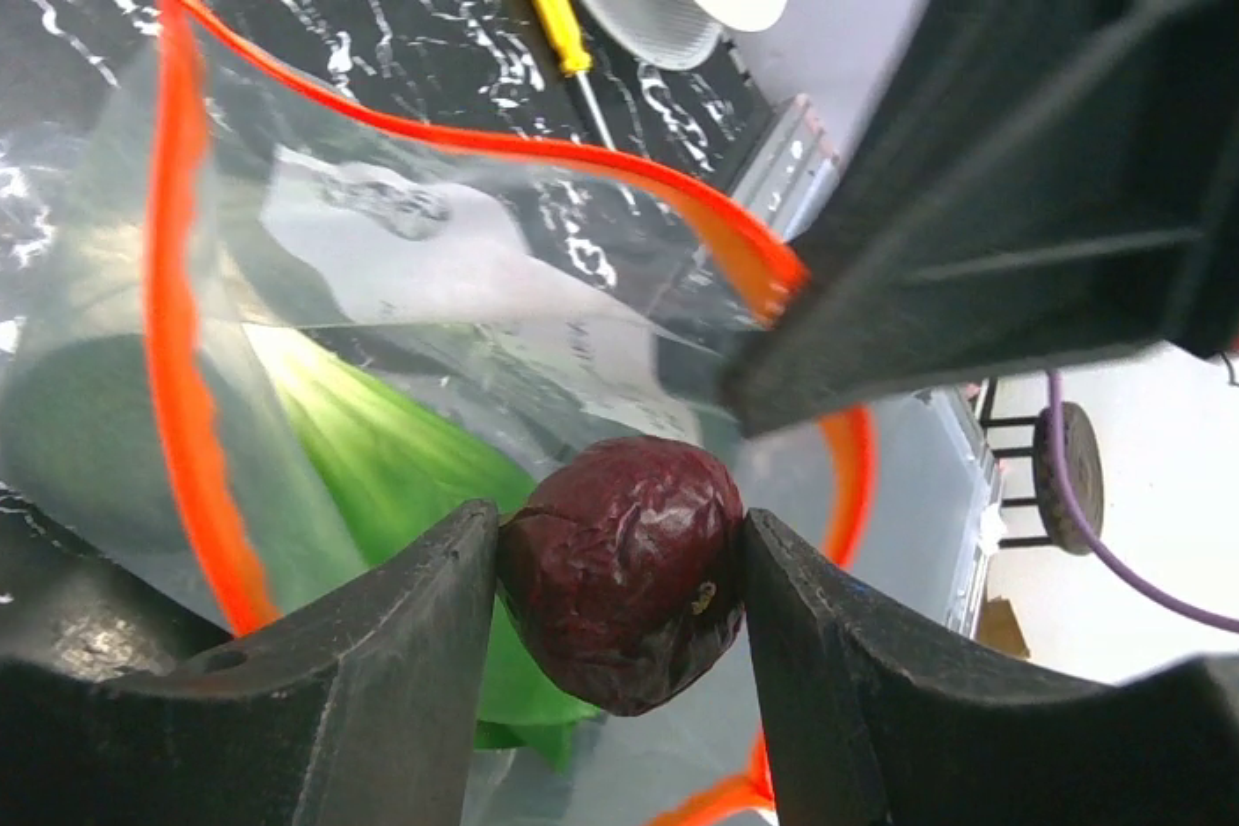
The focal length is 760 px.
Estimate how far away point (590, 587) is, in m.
0.128
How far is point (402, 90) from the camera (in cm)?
38.9
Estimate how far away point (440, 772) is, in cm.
10.7
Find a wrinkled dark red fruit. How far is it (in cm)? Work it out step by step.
Position in the image: (622, 573)
Endpoints: (526, 650), (737, 491)
Size in pixels = √((737 - 526)² + (650 - 491)²) = 264 px
Actual size ≈ 4.8 cm
Distance from the camera = focal length · actual size / size in pixels = 760 · 4.8 / 264 = 13.8 cm
